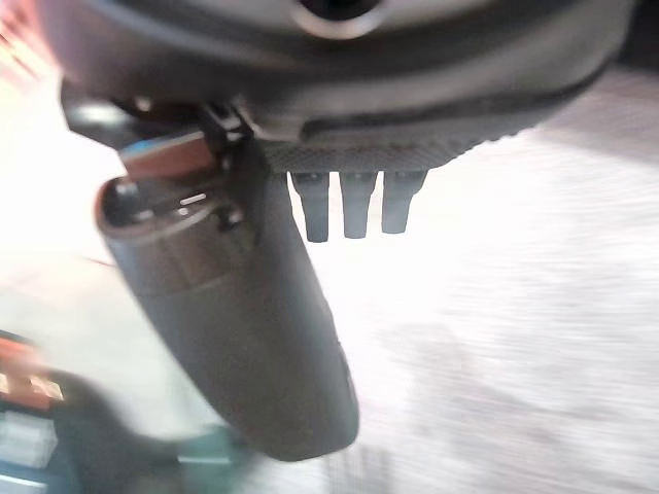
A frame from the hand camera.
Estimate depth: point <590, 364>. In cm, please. 37
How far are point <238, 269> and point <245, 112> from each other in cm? 3
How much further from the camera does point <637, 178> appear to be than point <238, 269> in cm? 39
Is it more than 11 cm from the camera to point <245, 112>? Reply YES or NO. NO
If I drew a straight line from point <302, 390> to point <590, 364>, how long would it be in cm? 45
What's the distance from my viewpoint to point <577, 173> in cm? 48
